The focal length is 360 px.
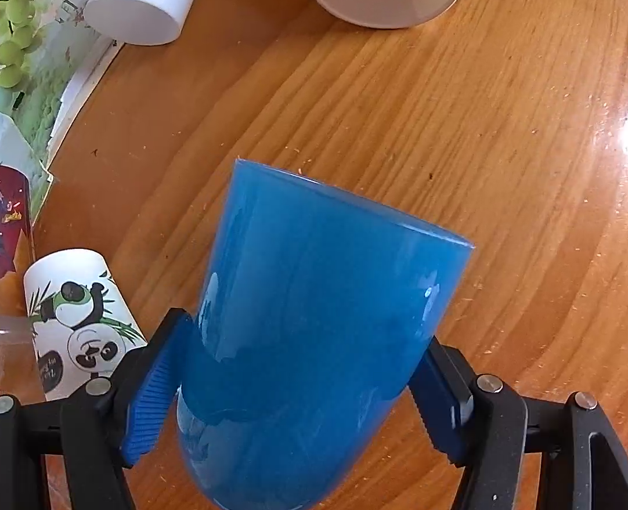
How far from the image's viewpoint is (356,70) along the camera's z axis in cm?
16.3

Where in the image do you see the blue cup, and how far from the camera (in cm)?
(318, 333), 6.9 cm

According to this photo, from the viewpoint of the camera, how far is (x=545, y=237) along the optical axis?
0.485 ft

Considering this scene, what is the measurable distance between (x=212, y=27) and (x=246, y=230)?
0.175m

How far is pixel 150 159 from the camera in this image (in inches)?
7.24

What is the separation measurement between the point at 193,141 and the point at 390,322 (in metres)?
0.155

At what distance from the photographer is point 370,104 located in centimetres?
16.2

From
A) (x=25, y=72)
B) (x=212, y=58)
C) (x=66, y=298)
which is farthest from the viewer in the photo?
(x=25, y=72)

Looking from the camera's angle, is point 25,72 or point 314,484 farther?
point 25,72

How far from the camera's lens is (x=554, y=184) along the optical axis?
0.146 meters

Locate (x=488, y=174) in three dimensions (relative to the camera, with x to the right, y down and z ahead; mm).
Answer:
(84, -36, 153)

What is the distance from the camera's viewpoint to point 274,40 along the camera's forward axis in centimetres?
17.0

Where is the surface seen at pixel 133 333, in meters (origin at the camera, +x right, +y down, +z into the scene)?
(-0.089, 0.041, 0.159)

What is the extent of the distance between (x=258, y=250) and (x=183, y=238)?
0.125 metres

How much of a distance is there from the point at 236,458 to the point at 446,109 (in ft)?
0.546

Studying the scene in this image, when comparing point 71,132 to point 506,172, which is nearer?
point 506,172

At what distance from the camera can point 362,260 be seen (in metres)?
0.065

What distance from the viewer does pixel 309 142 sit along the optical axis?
0.550 ft
